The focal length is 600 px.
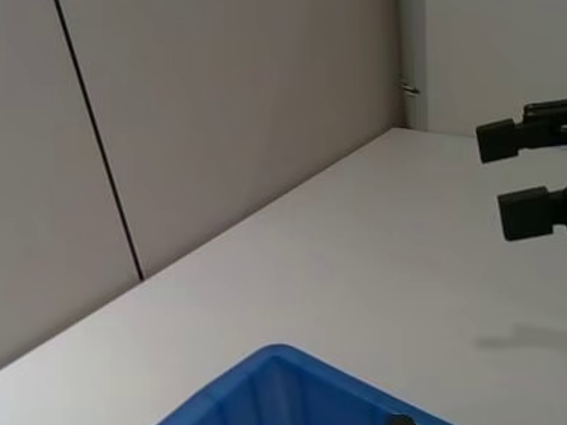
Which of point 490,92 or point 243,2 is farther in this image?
point 490,92

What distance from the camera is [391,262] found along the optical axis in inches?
20.31

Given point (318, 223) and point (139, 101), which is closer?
point (139, 101)

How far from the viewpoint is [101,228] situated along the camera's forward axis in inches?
19.88

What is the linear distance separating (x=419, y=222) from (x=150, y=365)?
0.938ft

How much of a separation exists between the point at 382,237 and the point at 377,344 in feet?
0.496

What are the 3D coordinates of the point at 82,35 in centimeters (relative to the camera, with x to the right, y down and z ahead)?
(-15.6, -13.7, 45.8)

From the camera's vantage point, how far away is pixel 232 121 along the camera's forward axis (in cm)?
59.7

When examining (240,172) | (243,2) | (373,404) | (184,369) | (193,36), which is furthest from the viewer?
(240,172)

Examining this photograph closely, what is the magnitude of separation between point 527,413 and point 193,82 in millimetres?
384

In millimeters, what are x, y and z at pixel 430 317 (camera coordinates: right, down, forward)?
(108, 78, 443)

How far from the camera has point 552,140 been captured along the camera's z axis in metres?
0.302

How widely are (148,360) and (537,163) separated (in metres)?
0.458

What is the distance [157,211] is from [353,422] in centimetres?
31.4

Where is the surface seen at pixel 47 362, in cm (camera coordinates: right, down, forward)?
(-18.5, 11.7, 44.9)

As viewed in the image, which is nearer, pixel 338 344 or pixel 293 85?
pixel 338 344

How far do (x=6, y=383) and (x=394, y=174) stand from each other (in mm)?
449

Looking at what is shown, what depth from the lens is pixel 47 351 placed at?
0.461 m

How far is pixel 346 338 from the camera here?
0.434m

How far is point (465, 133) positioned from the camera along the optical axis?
0.750 meters

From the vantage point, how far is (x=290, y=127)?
664 millimetres

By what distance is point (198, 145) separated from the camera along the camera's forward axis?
569 mm

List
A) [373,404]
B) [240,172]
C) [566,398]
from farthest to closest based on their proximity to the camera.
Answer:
[240,172], [566,398], [373,404]
